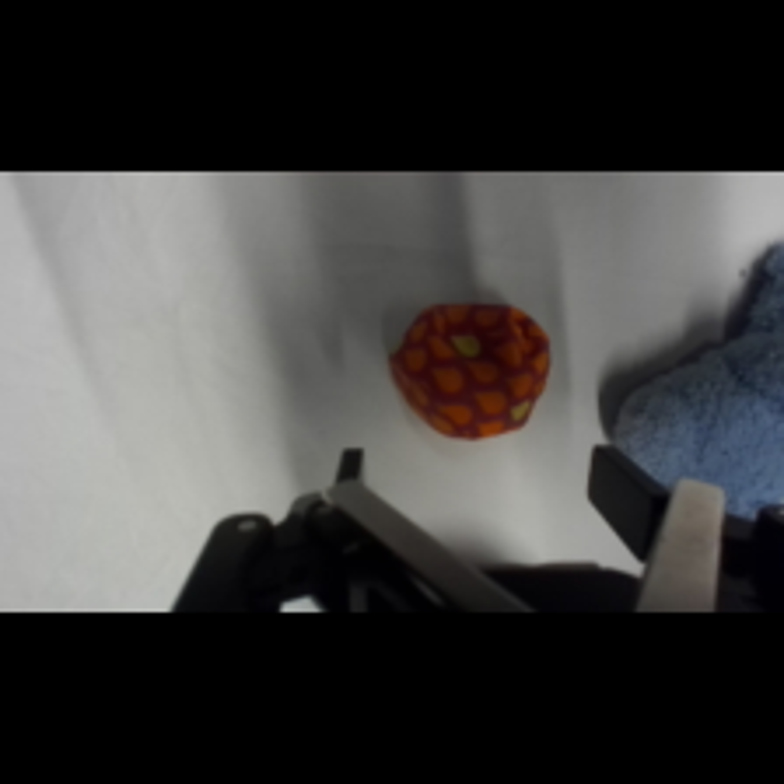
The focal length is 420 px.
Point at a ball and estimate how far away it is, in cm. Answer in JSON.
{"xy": [470, 369], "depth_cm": 17.5}
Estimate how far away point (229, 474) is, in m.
0.232
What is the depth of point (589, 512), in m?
0.247
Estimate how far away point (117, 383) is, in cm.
21.8
